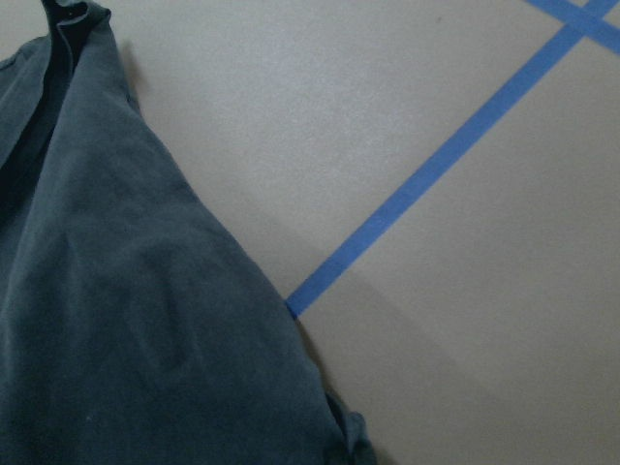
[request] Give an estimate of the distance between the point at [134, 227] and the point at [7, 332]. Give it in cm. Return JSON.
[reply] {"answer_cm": 7.1}
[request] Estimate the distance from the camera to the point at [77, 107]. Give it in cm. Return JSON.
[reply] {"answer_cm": 23.3}
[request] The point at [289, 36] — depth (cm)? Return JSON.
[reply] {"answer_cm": 24.8}
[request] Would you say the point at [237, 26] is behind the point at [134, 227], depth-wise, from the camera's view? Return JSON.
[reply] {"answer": true}
